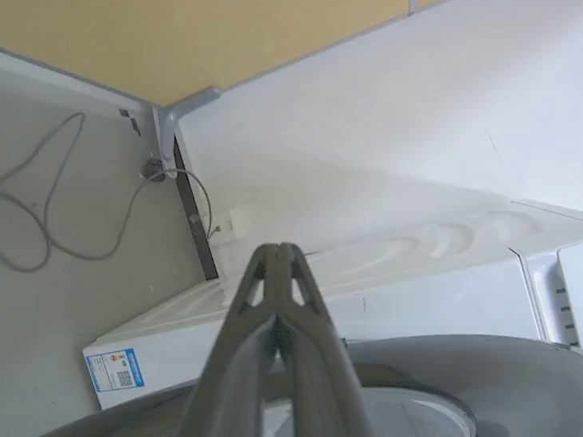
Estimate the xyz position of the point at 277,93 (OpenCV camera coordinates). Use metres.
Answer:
(-0.040, -0.354, 1.119)

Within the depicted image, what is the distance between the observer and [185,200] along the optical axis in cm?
116.4

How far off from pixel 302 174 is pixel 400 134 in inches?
11.00

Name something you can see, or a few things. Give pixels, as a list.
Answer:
- washing machine door [534, 402]

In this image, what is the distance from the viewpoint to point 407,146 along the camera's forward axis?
1008mm

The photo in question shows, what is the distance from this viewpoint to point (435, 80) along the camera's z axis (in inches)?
38.69

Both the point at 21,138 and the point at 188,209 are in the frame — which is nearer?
the point at 21,138

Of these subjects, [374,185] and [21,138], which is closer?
[21,138]

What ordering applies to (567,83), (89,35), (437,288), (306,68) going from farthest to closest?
(306,68)
(567,83)
(89,35)
(437,288)

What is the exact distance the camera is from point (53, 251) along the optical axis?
71.7cm

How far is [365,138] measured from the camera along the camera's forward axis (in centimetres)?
104.2

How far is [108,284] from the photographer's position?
0.813 meters

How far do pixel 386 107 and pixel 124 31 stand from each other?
639mm

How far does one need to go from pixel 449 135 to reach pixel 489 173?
0.437ft

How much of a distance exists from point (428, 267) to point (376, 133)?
552 millimetres

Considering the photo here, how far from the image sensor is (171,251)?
103.9 centimetres

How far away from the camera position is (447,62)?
3.187ft

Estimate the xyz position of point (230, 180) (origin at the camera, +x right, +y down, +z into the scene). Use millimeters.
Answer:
(-183, -113, 1172)
